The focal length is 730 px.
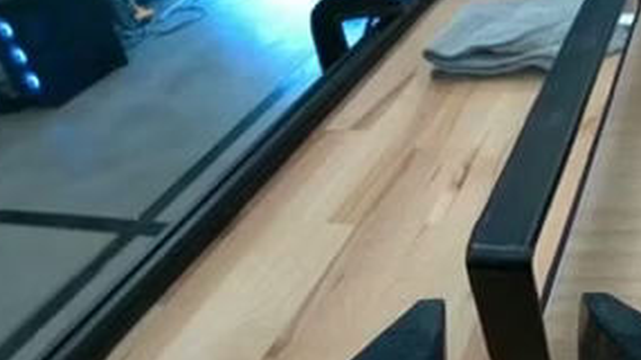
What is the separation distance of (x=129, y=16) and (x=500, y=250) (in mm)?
3886

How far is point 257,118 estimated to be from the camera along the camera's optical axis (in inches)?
106.28

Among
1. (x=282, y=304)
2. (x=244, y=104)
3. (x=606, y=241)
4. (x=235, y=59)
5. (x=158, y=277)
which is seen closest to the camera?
(x=606, y=241)

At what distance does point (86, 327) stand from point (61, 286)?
5.841 ft

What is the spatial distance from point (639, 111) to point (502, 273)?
0.110 meters

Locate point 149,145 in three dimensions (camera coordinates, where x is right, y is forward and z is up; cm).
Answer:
(-59.7, 275.4, 12.3)

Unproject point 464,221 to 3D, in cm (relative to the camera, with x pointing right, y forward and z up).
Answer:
(8.6, 42.8, -2.5)

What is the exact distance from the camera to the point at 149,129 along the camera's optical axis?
287.5cm

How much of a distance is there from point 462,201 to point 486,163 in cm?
4.4

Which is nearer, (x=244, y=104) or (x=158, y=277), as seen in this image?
(x=158, y=277)

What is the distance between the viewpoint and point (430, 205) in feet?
1.487

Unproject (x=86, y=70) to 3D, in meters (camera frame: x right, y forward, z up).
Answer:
(-0.999, 3.399, 0.474)

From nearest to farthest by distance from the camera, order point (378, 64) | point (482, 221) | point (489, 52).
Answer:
point (482, 221) → point (489, 52) → point (378, 64)

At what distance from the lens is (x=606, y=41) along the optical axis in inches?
6.50

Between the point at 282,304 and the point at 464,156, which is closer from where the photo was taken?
the point at 282,304

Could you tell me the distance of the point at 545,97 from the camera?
151mm

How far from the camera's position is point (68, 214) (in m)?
2.463

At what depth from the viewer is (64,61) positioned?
3.309 metres

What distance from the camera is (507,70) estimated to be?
0.575 metres

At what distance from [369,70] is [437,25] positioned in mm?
98

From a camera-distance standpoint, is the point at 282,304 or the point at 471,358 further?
the point at 282,304

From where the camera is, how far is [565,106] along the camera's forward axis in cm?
14.5

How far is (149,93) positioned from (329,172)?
279.1 cm
